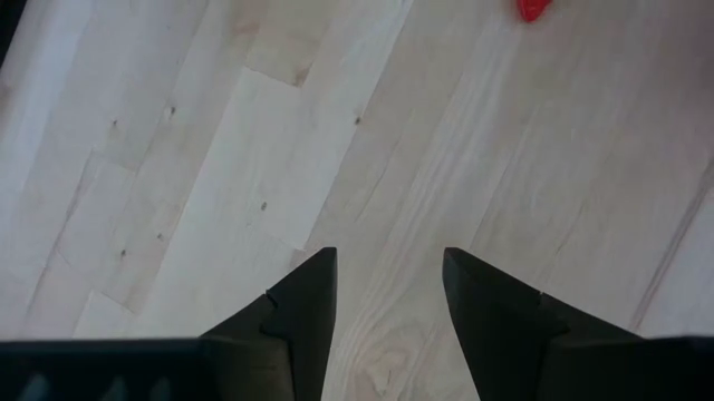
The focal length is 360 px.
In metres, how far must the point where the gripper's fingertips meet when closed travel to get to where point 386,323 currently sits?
0.13

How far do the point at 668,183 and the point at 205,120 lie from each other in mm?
287

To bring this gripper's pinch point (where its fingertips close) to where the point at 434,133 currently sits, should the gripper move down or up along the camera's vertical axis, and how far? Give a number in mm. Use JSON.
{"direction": "up", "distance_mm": 62}

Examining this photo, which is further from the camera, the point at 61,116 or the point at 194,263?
the point at 61,116

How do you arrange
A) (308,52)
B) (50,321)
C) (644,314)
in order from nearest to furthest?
(644,314), (308,52), (50,321)

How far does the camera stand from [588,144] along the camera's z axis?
203 millimetres

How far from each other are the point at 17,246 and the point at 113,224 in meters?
0.09

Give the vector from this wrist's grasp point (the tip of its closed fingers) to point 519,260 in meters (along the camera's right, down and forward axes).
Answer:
(0.082, 0.014, 0.099)

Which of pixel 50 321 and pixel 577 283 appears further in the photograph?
pixel 50 321

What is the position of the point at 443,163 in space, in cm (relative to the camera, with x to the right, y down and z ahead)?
(5.1, -2.5, 22.0)

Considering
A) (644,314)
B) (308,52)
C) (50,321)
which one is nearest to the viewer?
(644,314)

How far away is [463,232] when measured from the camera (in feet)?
0.71

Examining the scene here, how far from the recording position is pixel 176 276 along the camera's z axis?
0.26 metres

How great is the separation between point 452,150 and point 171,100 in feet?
0.66

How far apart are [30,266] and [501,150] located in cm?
35.9

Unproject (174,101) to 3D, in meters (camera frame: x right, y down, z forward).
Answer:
(-0.134, -0.074, 0.260)

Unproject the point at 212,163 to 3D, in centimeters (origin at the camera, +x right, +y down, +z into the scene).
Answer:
(-10.3, -2.8, 25.2)

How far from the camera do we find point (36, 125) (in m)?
0.28

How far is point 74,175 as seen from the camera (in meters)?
0.28

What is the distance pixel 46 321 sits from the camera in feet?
0.91

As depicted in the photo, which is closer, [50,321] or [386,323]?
[386,323]

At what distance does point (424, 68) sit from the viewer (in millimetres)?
224

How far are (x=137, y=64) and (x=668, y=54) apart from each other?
344mm

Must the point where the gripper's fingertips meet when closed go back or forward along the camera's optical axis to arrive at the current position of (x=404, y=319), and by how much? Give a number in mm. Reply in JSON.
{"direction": "forward", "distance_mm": 112}

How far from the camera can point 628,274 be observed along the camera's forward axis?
0.20 m

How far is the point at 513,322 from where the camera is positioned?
0.07 meters

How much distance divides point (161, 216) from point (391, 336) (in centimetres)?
18.2
